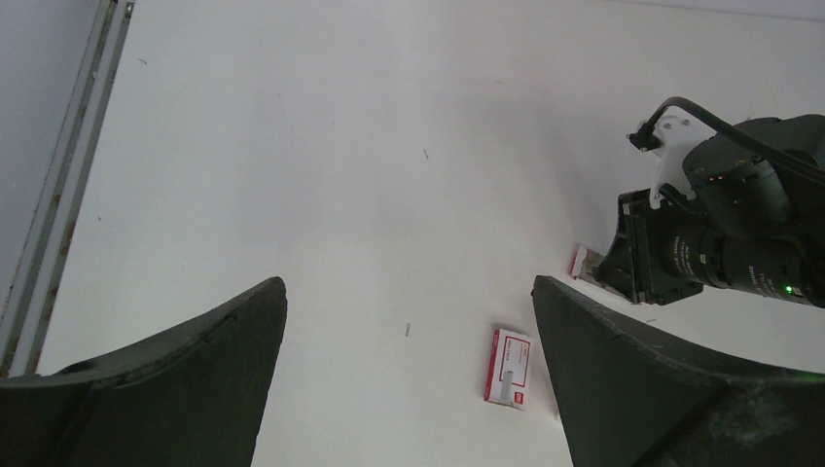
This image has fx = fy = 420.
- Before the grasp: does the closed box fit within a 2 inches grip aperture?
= yep
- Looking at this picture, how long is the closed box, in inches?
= 2.6
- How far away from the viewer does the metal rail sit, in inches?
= 16.4
